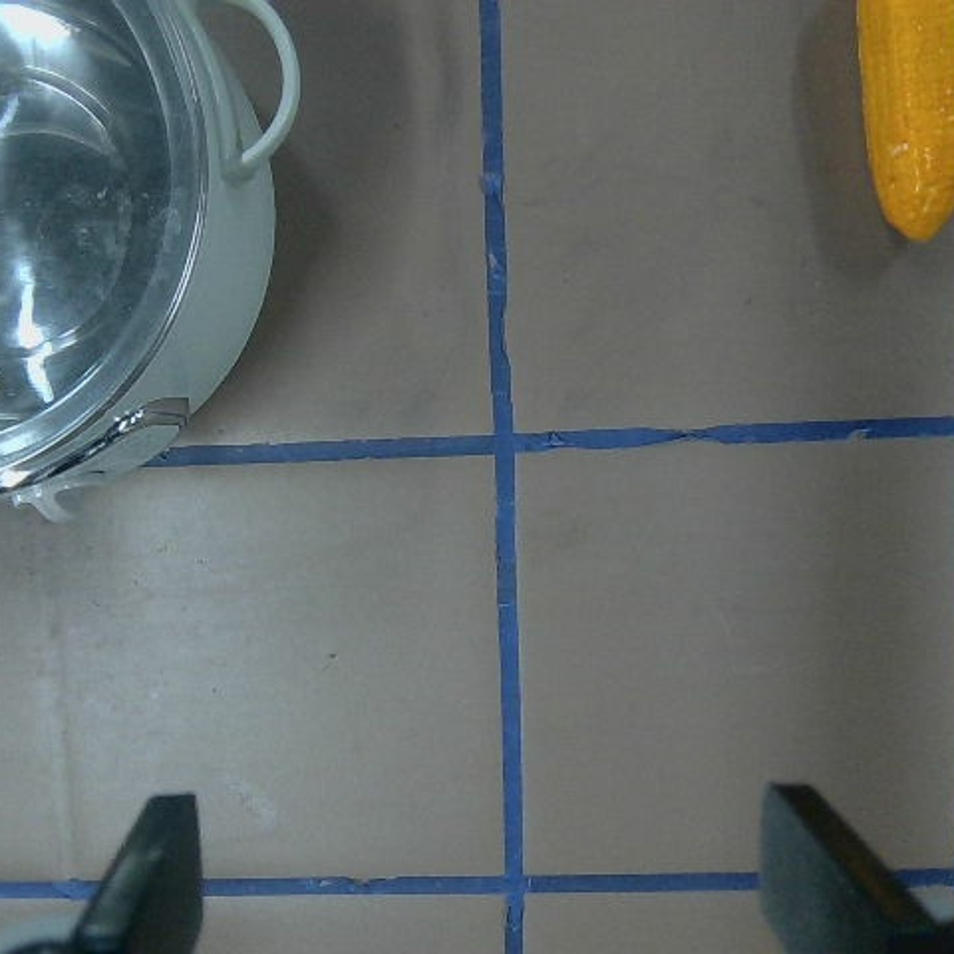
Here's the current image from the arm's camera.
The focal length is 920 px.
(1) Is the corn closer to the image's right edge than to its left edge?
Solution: Yes
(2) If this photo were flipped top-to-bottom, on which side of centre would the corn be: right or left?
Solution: Right
